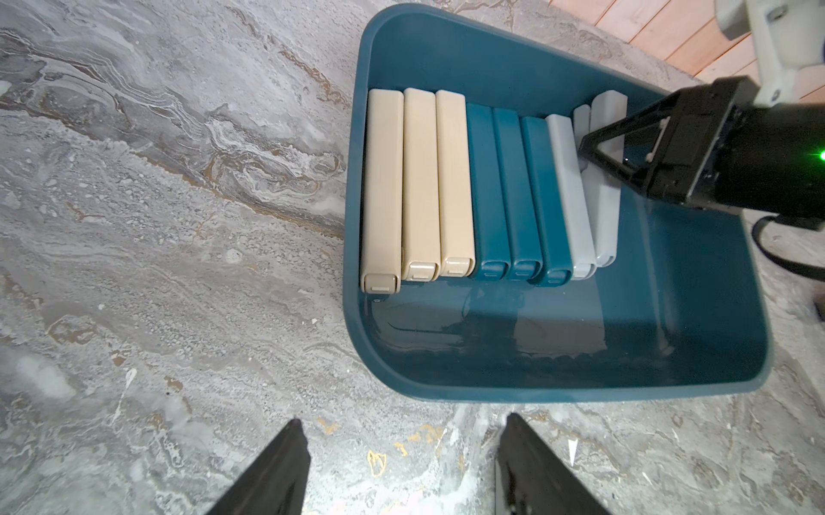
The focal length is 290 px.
- distance from fingertips to the single storage box at (581, 357): 23 cm.
